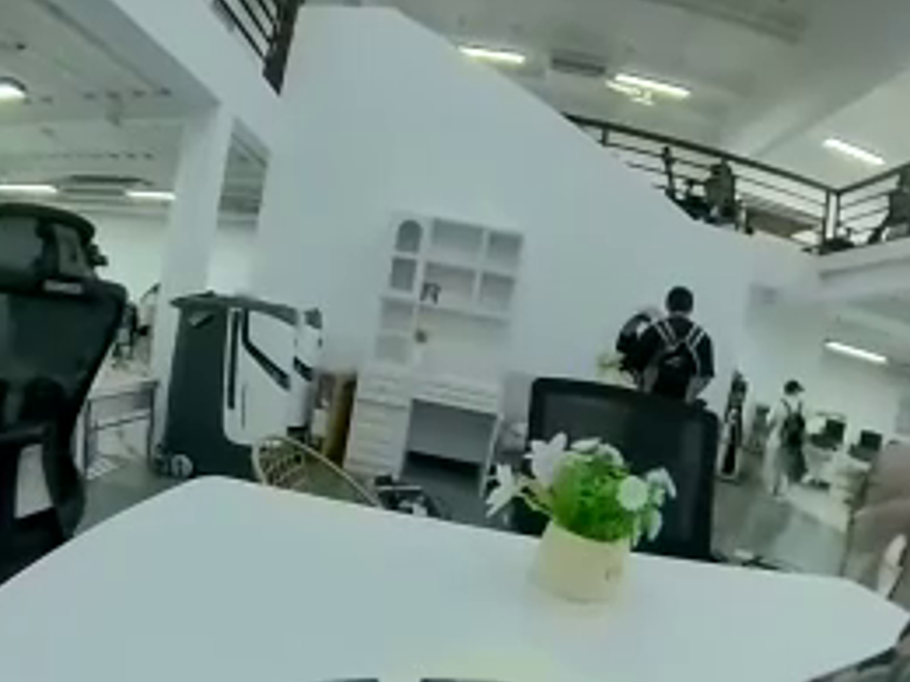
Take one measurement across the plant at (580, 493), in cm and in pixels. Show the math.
Physical size ≈ 11.5 cm
Edges: (571, 534), (593, 443)
Apparent size = √((593 − 571)² + (534 − 443)²) = 94 px
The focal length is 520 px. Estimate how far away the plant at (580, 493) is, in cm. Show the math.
Distance = focal length × physical size ÷ apparent size = 520 × 11.5 ÷ 94 = 63.6 cm
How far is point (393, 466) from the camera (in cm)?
363.5
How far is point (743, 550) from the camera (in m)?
3.27
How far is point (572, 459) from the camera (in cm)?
61.1
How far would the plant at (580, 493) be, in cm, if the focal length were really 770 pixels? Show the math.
Distance = focal length × physical size ÷ apparent size = 770 × 11.5 ÷ 94 = 94.2 cm
